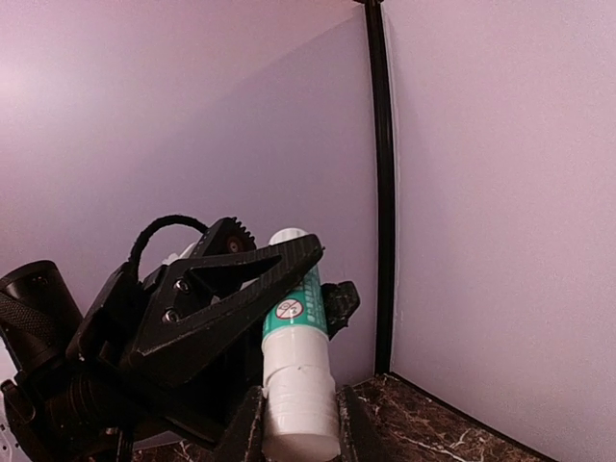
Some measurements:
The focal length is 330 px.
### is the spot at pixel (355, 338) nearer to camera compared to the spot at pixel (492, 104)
no

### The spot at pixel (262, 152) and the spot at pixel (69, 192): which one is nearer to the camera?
the spot at pixel (69, 192)

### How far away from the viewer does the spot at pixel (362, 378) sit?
about 800 mm

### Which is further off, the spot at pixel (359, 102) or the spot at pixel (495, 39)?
the spot at pixel (359, 102)

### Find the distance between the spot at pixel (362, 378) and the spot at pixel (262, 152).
about 616 mm

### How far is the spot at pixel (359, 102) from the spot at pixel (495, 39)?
about 335 mm

